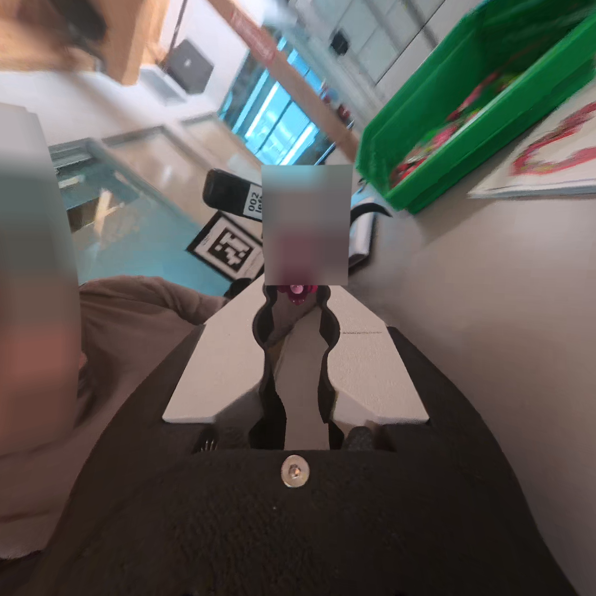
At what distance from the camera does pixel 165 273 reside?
2.463m

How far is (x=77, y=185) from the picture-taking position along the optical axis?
2.277m

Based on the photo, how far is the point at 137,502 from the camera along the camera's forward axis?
0.046 metres

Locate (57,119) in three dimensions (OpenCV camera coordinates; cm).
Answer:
(-194.5, -144.6, 202.0)

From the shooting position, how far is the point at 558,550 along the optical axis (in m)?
0.091

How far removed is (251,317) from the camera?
0.326ft

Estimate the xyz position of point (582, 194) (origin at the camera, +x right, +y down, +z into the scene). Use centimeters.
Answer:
(19.2, -7.0, 16.9)

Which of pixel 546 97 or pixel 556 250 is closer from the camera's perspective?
pixel 556 250

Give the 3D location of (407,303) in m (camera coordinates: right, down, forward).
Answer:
(0.104, 0.005, 0.239)

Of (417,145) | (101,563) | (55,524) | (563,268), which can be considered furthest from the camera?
(417,145)

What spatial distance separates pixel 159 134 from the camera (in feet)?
9.320

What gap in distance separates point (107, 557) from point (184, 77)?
4665 millimetres

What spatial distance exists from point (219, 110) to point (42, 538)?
4882 millimetres

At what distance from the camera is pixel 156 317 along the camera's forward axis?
0.391m

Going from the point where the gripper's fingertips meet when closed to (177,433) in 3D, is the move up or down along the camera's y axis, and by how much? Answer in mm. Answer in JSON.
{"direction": "down", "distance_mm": 46}

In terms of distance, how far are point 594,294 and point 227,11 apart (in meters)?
3.272

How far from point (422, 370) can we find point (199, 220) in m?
2.856

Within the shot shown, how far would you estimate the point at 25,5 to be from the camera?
2065mm

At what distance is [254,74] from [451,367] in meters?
5.598

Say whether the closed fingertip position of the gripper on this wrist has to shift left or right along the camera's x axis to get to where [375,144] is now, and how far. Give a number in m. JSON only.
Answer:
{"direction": "right", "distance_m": 0.156}

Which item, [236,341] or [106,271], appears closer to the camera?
[236,341]

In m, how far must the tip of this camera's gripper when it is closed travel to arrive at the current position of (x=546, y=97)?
0.300

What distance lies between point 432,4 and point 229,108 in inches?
154.67

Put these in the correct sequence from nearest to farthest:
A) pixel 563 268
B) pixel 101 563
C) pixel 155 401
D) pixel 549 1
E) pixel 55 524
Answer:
pixel 101 563 → pixel 155 401 → pixel 563 268 → pixel 55 524 → pixel 549 1

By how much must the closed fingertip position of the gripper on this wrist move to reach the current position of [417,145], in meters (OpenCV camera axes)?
(0.220, -0.266, 0.305)

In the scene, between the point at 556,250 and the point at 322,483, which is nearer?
the point at 322,483

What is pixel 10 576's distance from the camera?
190mm
